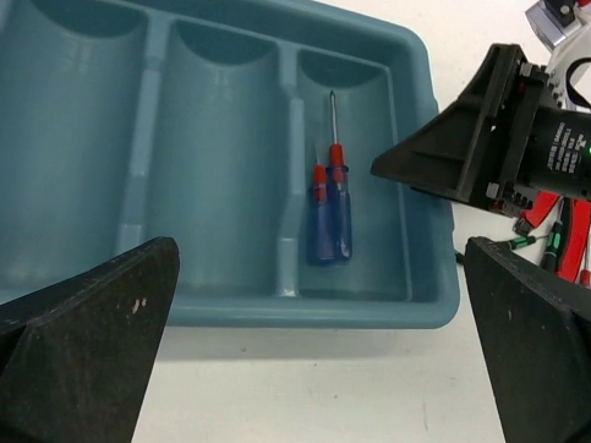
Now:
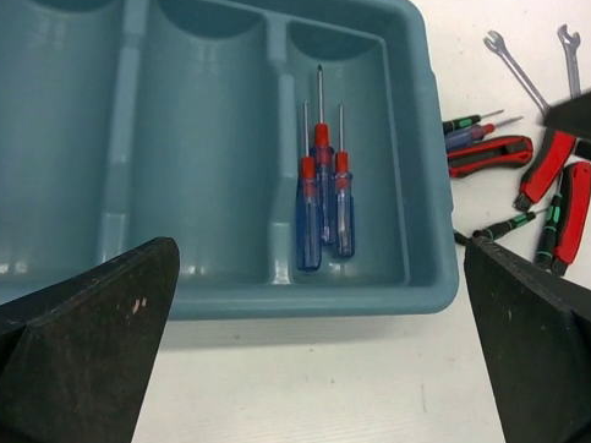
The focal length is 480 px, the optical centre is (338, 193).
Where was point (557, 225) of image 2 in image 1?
[557, 251]
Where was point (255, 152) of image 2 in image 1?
[265, 171]
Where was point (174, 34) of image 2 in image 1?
[191, 60]
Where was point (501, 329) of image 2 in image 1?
on the gripper
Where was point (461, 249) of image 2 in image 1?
[462, 266]
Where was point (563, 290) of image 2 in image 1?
on the gripper
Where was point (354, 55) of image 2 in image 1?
[360, 83]
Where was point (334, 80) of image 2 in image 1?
[341, 105]
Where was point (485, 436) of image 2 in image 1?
out of view
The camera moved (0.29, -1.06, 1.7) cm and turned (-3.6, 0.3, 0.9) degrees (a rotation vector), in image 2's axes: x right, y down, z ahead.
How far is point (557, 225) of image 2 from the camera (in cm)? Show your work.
Same point in image 1: (557, 251)
Lens distortion: small
Without the rotation = (557, 251) rotated by (3.6, -0.3, -0.9) degrees = (553, 217)
Shift in y = 217 - 225 = -8 px, too small to triangulate
Estimated depth ≈ 55.2 cm
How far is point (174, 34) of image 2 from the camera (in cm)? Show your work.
Same point in image 1: (191, 60)
Lens distortion: small
Without the rotation = (191, 60) rotated by (3.6, -0.3, -0.9) degrees = (183, 29)
Shift in x = 183 - 174 = 9 px, too small to triangulate
Estimated depth ≈ 43.1 cm
